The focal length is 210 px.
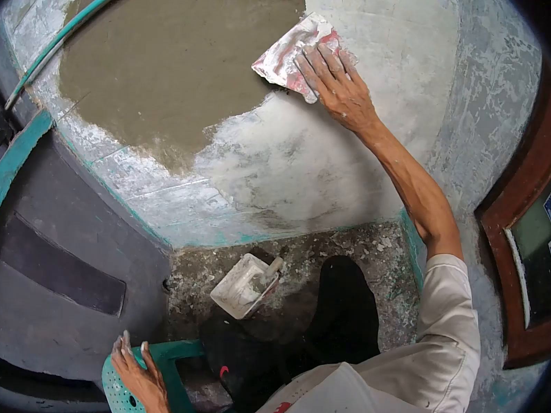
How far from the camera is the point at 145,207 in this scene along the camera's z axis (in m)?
0.71

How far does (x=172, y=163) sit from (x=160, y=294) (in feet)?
2.17

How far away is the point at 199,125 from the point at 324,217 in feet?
1.98

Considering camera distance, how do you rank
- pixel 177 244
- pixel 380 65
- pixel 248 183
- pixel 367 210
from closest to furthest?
pixel 380 65, pixel 248 183, pixel 367 210, pixel 177 244

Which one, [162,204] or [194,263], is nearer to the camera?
[162,204]

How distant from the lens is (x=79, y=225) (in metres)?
0.47

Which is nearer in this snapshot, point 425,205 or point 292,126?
point 425,205

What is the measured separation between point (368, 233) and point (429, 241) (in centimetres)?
64.0

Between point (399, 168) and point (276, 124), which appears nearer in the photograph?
point (399, 168)

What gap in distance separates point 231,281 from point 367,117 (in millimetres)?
765

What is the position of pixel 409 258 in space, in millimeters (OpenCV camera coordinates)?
(618, 231, 819)

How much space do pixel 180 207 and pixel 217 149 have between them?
31.1 cm

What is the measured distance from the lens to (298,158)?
59.6 cm

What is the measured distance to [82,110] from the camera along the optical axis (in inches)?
13.51

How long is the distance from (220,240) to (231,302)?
0.29 meters

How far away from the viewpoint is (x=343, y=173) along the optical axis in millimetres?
661

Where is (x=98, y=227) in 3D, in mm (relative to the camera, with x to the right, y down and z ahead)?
(-626, 70, 561)

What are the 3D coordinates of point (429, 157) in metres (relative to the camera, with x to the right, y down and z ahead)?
(0.545, -0.175, 0.592)

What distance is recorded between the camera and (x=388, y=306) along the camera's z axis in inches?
28.85

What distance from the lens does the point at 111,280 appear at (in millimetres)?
561

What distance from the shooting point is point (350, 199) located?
0.77 m

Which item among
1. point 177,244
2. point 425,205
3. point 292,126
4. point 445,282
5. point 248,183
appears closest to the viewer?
point 445,282

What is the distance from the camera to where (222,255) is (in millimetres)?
989
